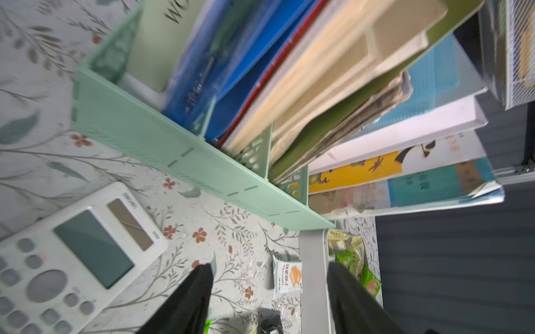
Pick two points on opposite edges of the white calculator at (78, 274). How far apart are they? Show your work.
True span ~ 7.8 cm
Opposite edges: (47, 217), (99, 313)
Span in the image = sqrt((99 - 47)**2 + (313 - 217)**2) = 109 px
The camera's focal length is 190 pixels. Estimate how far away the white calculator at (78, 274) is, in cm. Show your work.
Depth = focal length * true span / span in the image = 190 * 7.8 / 109 = 13.6 cm
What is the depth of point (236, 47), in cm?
12.4
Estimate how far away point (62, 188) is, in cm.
15.5
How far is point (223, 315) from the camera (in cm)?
22.5
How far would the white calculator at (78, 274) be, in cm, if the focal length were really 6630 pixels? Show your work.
Depth = focal length * true span / span in the image = 6630 * 7.8 / 109 = 474.4 cm
